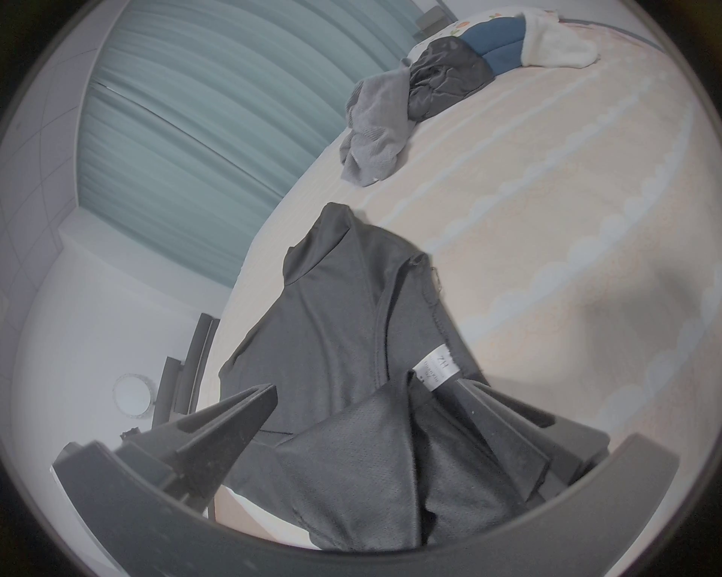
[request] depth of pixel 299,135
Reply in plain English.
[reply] Pixel 299,135 sits about 113.6 cm away.
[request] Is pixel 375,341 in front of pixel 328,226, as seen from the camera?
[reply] Yes.
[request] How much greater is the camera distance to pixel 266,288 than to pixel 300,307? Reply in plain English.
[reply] 19.9 cm behind.
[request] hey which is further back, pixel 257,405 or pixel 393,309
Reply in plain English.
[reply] Probably pixel 393,309.
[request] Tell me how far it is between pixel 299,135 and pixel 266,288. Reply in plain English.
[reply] ~130.1 cm
